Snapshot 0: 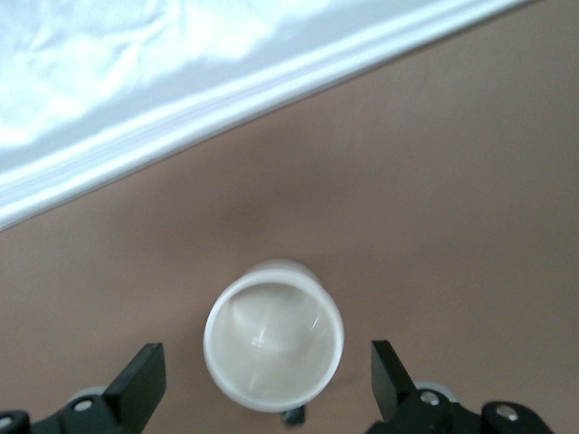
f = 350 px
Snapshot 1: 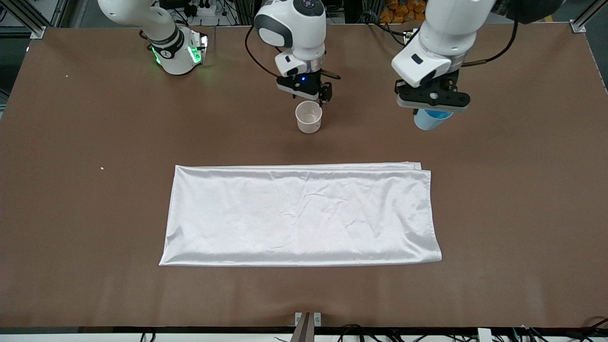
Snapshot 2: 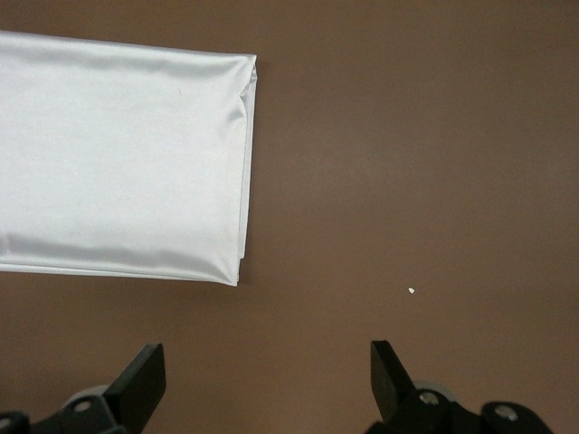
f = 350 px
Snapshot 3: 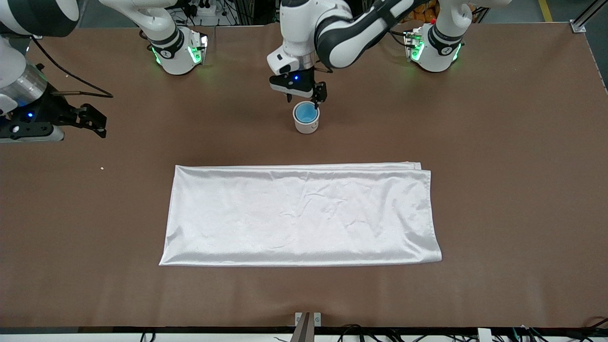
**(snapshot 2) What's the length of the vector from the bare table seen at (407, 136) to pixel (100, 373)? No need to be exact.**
62cm.

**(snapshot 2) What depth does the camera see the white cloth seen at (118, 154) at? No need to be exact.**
53cm.

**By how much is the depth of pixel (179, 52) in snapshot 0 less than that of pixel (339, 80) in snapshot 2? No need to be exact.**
22cm.

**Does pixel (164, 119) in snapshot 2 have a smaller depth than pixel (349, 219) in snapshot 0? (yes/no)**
No.

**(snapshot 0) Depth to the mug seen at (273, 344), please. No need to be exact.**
31cm.

